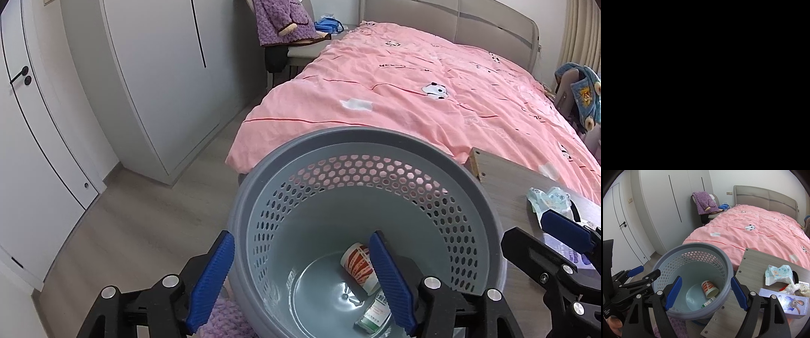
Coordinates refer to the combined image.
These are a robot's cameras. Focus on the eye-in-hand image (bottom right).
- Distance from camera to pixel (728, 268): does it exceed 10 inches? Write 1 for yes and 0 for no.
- 0
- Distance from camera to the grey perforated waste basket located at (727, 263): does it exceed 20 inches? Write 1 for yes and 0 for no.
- 0
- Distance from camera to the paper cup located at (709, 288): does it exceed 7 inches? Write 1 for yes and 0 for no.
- 1
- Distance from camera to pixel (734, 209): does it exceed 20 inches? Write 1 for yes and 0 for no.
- 1
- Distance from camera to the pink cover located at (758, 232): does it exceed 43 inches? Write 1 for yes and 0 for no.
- 0
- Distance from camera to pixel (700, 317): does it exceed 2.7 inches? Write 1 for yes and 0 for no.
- 1
